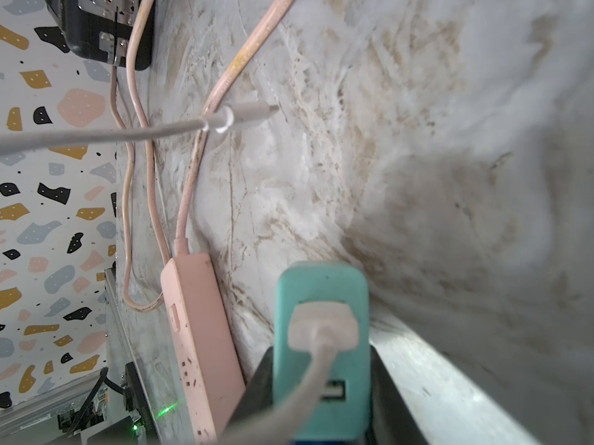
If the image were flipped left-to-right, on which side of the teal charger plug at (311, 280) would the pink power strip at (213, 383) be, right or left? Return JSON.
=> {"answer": "right"}
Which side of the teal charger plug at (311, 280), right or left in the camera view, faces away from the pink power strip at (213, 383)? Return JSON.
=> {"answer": "right"}
